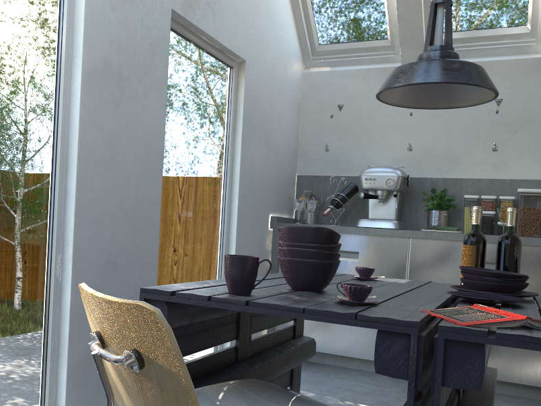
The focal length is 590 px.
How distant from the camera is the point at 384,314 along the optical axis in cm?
148

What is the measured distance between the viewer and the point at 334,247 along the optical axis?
6.24ft

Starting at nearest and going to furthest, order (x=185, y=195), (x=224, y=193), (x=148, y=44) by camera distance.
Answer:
1. (x=148, y=44)
2. (x=185, y=195)
3. (x=224, y=193)

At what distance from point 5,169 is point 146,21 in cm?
114

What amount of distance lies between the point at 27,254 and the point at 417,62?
1684 millimetres

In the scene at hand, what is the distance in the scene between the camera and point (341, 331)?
171 inches

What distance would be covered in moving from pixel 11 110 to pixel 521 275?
199 centimetres

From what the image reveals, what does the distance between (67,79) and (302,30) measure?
9.48ft

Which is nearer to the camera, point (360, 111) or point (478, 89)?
point (478, 89)

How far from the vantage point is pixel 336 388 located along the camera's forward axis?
375 cm

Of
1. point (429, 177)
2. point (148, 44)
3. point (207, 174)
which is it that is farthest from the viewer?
point (429, 177)

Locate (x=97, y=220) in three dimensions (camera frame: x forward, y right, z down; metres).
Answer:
(2.62, -0.79, 0.08)

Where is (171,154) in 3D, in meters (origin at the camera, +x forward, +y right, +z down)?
(3.34, -0.57, -0.27)

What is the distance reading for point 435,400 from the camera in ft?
4.41

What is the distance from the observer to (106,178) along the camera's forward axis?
267 cm

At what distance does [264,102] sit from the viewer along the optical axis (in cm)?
441

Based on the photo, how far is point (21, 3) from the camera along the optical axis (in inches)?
90.5

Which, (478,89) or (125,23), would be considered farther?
(125,23)

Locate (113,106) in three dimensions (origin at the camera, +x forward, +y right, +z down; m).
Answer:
(2.72, -0.72, -0.45)

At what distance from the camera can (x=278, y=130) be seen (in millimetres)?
4696

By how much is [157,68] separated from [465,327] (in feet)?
7.26

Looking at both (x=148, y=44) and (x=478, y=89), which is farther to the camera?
(x=148, y=44)

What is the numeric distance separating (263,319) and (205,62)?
1.84 metres
